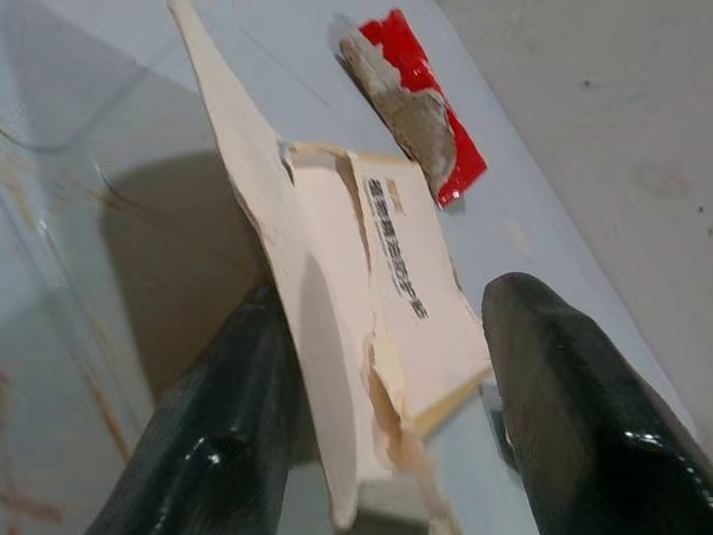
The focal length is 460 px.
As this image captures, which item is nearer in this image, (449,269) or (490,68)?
(449,269)

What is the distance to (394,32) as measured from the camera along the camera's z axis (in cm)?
26.2

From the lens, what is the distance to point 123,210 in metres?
0.108

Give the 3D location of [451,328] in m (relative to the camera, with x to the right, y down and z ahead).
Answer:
(0.040, 0.025, 0.192)

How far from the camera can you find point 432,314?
0.187 meters

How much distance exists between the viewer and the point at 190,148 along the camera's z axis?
0.134 metres

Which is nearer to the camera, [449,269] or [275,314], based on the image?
[275,314]

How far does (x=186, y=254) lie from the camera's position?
11.6 centimetres

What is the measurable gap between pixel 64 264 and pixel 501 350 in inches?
3.55

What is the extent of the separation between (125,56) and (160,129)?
0.083 ft

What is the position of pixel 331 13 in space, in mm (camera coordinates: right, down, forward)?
(-16, -160, 288)

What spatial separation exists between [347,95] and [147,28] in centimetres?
11.9

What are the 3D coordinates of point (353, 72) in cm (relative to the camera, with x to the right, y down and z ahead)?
(-0.2, -11.3, 26.5)

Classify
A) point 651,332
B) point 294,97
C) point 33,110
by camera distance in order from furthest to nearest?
1. point 651,332
2. point 294,97
3. point 33,110

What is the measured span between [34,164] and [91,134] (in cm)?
1.8

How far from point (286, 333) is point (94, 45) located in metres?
0.103

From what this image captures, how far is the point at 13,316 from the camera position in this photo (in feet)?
0.268

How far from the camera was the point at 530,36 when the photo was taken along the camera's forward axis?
69.6 cm

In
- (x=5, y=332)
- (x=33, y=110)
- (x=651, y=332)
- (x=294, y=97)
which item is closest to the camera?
(x=5, y=332)

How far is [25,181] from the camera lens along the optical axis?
0.095 meters

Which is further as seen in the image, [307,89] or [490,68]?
[490,68]

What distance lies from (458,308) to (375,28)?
0.545 feet

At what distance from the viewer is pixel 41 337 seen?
8.4 cm
